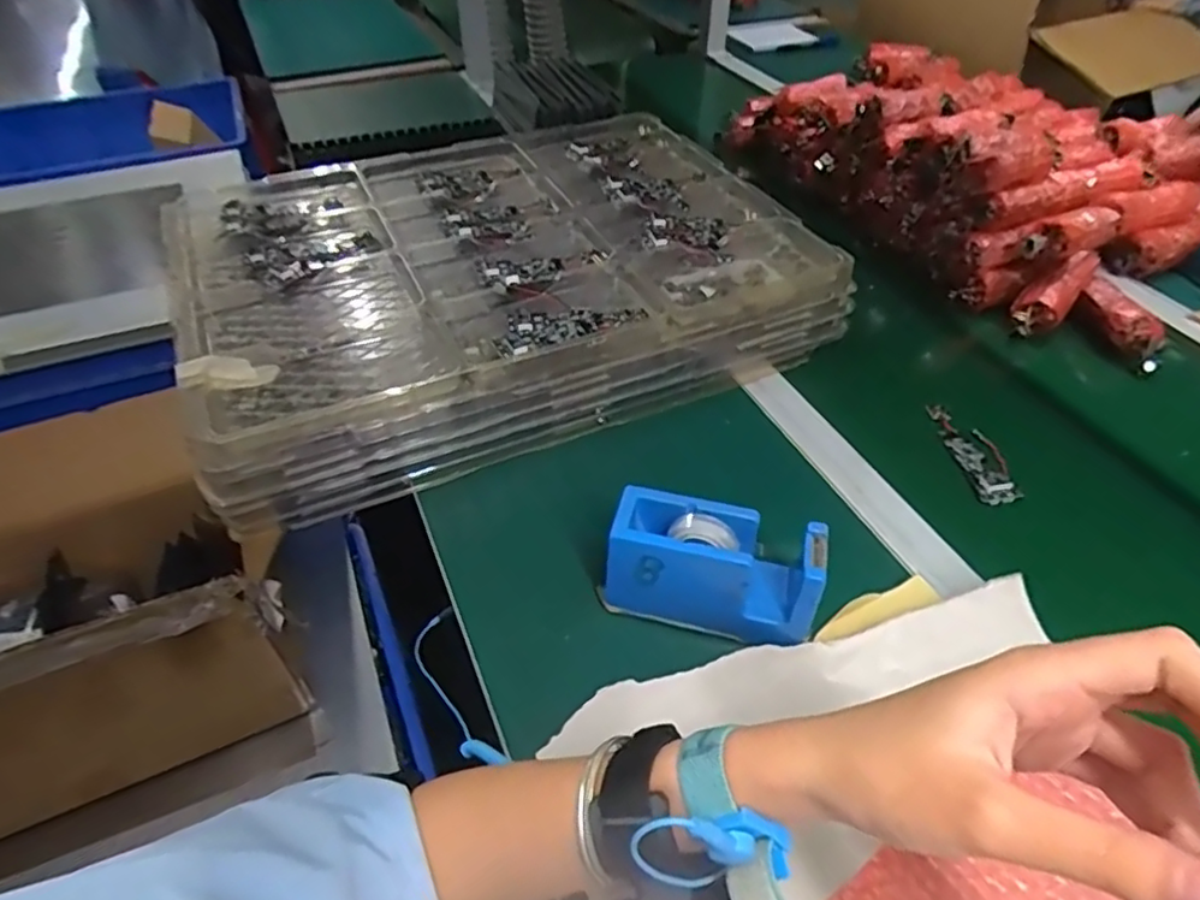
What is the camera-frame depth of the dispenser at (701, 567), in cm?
45.3
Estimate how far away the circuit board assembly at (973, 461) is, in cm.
58.3
